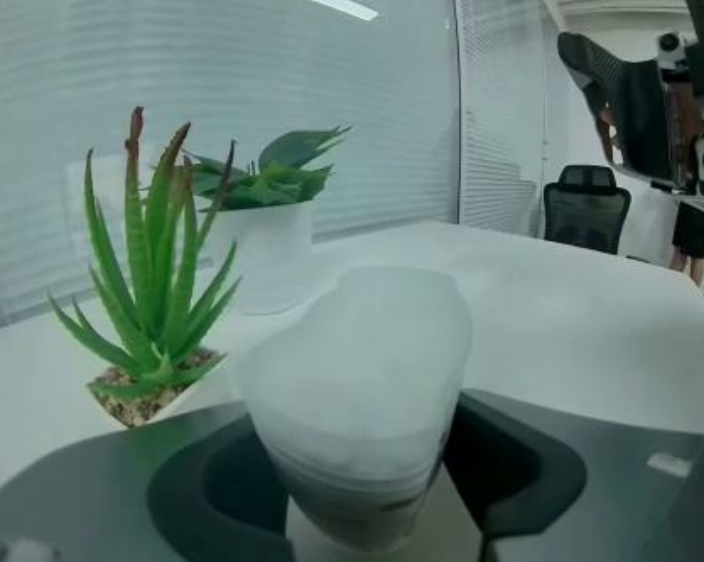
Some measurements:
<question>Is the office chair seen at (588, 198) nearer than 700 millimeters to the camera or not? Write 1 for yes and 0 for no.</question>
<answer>0</answer>
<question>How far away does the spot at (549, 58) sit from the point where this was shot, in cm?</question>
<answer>104.5 centimeters</answer>
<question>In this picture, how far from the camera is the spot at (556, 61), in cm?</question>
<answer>113.4 centimeters</answer>
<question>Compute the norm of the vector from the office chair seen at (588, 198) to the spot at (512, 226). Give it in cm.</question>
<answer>56.6 centimeters</answer>
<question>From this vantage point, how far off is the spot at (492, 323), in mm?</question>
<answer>214 millimeters</answer>
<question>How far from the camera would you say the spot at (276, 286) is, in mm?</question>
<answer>217 millimeters</answer>
